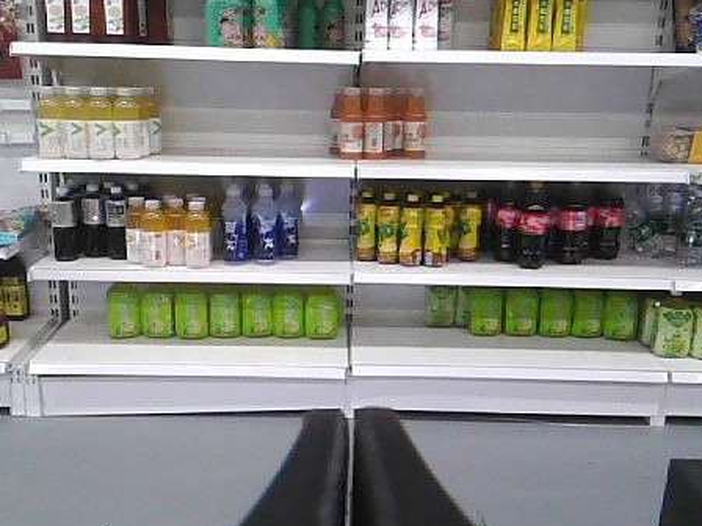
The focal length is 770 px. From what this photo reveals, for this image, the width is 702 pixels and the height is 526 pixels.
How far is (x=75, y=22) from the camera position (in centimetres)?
203.5

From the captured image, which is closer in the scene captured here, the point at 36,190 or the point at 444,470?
the point at 444,470

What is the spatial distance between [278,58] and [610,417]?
137.6 cm

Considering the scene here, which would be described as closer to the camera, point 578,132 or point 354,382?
point 354,382

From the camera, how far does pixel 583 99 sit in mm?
2369

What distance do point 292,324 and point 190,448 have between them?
49.7cm

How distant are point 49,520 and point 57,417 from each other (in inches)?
20.22

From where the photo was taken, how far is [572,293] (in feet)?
7.893

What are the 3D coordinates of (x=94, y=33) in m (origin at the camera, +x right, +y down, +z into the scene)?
(-0.667, -0.600, 2.053)

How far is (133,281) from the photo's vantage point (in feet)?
7.211

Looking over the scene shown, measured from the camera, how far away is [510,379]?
219.8 centimetres

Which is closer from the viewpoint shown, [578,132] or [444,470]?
[444,470]

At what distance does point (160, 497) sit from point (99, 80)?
4.107 feet

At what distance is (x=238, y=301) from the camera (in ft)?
7.772

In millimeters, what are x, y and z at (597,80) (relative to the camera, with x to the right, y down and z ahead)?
(740, -547, 2347)

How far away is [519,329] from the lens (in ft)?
7.912

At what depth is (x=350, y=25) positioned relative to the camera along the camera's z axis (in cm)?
230.5

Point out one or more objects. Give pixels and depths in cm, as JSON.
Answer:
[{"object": "shelved bottles", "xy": [397, 227], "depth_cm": 222.8}]
